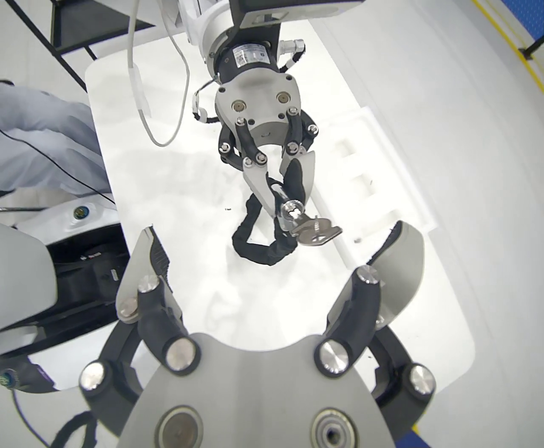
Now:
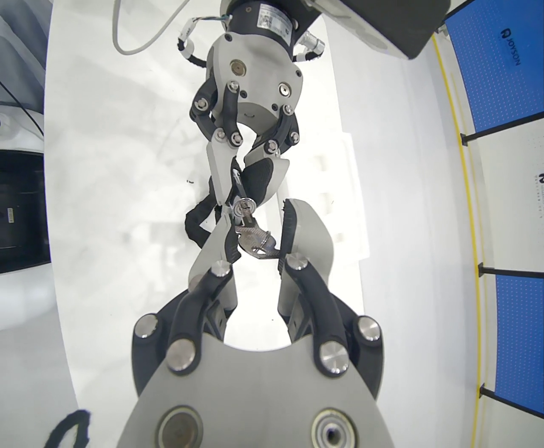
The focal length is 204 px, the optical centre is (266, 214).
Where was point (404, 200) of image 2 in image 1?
[481, 147]
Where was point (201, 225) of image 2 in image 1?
[248, 241]
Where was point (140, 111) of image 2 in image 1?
[177, 166]
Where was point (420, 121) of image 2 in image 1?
[465, 55]
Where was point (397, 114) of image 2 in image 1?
[434, 58]
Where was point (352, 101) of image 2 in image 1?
[375, 68]
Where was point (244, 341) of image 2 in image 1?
hidden
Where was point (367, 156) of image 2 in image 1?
[415, 116]
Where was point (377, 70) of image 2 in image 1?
[392, 24]
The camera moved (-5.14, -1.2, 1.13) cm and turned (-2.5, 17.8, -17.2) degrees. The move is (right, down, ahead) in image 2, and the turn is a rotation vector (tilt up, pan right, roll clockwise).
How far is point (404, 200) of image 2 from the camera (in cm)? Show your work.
Match in image 1: (481, 147)
Lens distortion: too large to triangulate
Estimated depth ≈ 160.1 cm
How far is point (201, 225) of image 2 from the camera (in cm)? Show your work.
Match in image 1: (248, 241)
Lens distortion: small
Corrected for the turn = (248, 241) rotated by (2.5, -17.8, 17.2) degrees = (175, 217)
Disparity in x = 175 − 201 = -26 px
Pixels from centre = 175 − 266 = -91 px
Depth = (focal length × move right − pixels from centre × move ahead) ÷ disparity = (204 × (-5.14) − (-91) × 1.13) ÷ (-26) = (-1048.56 − (-102.83)) ÷ (-26) = -945.73 ÷ (-26) = 36.4 cm
